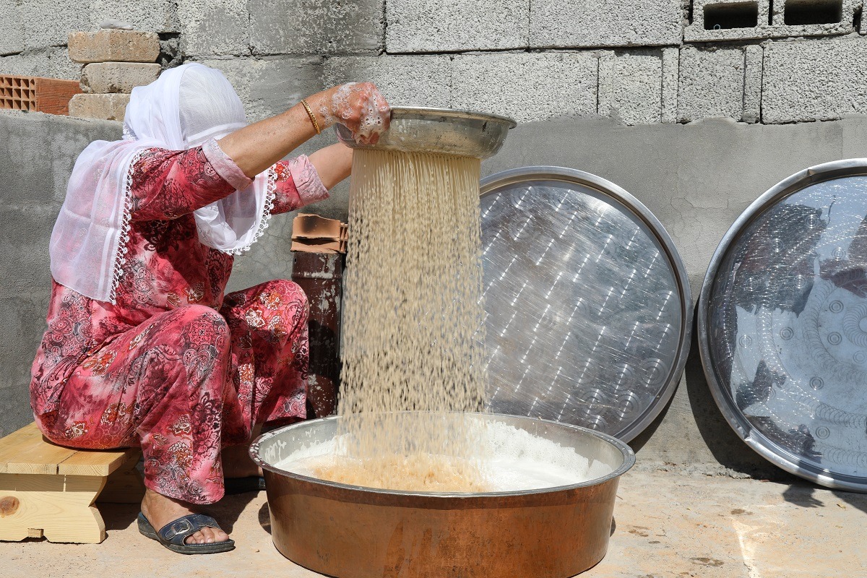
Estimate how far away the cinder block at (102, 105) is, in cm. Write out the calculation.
Endpoints: (68, 102), (125, 107)
True span ≈ 25.4 cm
Span in pixels = √((125 - 68)² + (107 - 102)²) = 57 px
Focal length ≈ 820 px
Depth = focal length · true span / span in pixels = 820 · 25.4 / 57 = 365.4 cm
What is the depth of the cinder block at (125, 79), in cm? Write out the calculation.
Endpoints: (81, 76), (158, 76)
True span ≈ 34.9 cm
Span in pixels = 158 - 81 = 77 px
Depth = focal length · true span / span in pixels = 820 · 34.9 / 77 = 371.7 cm
